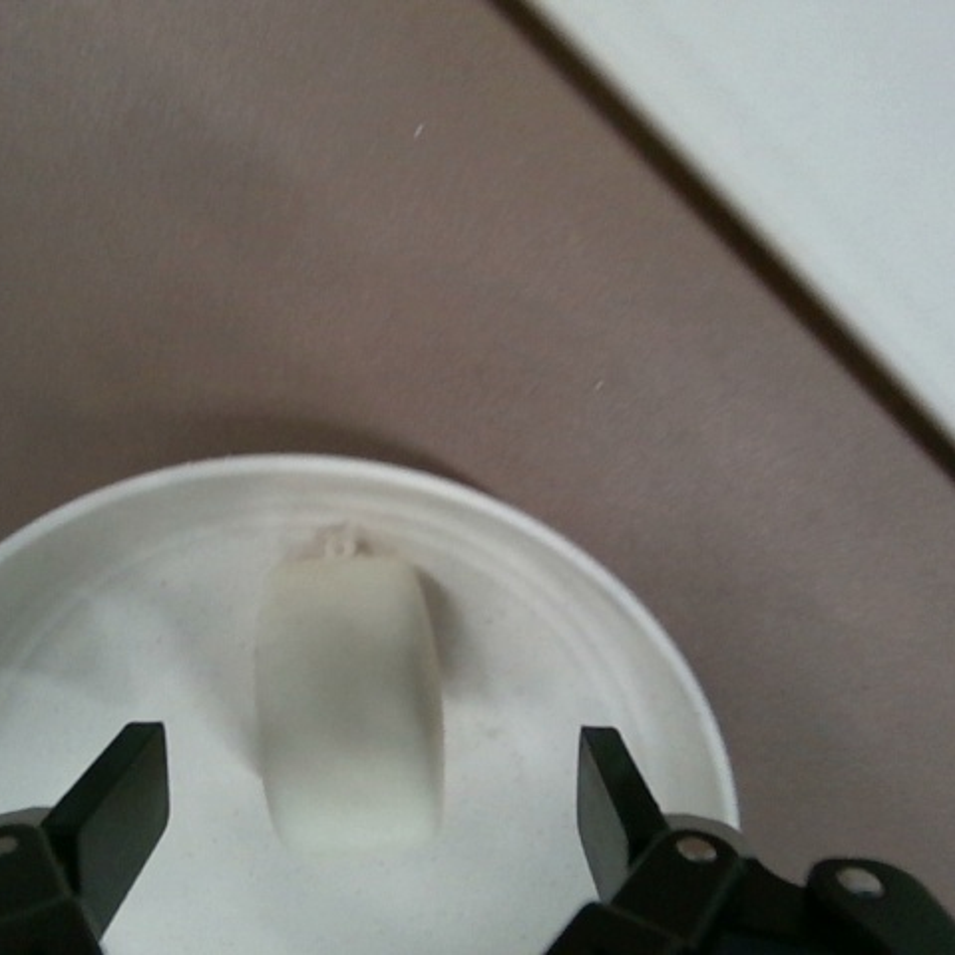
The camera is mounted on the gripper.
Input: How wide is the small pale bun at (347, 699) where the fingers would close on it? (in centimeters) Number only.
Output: 4.1
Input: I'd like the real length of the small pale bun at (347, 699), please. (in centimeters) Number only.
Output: 7.3
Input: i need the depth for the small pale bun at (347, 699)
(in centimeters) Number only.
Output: 16.4
